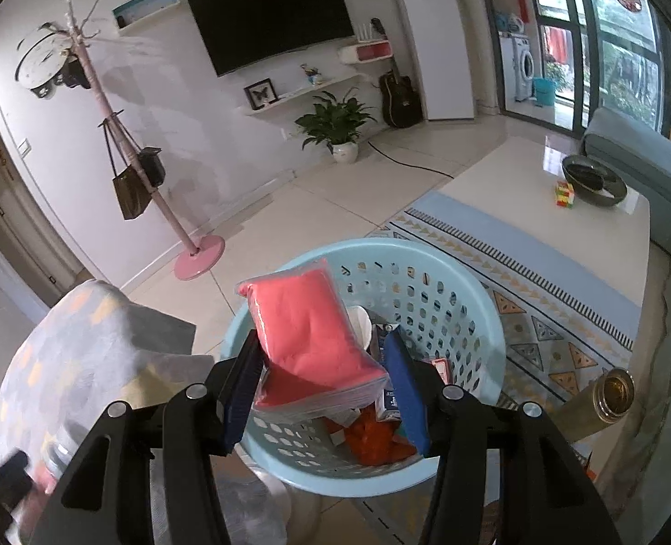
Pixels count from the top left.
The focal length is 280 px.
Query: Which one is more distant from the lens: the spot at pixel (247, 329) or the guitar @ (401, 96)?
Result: For the spot at pixel (247, 329) versus the guitar @ (401, 96), the deeper object is the guitar @ (401, 96).
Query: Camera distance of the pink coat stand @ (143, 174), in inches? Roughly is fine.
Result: The pink coat stand @ (143, 174) appears at a camera distance of 44 inches.
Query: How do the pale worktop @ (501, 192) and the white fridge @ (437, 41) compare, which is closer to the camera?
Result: Of the two, the pale worktop @ (501, 192) and the white fridge @ (437, 41), the one nearest the camera is the pale worktop.
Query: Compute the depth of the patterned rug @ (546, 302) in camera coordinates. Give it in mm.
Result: Along the camera's viewing axis, the patterned rug @ (546, 302) is 456 millimetres out.
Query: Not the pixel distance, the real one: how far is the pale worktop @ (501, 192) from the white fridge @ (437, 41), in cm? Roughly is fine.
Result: The actual distance between the pale worktop @ (501, 192) and the white fridge @ (437, 41) is close to 184 centimetres.
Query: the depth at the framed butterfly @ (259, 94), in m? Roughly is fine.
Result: The range from the camera to the framed butterfly @ (259, 94) is 1.47 metres.
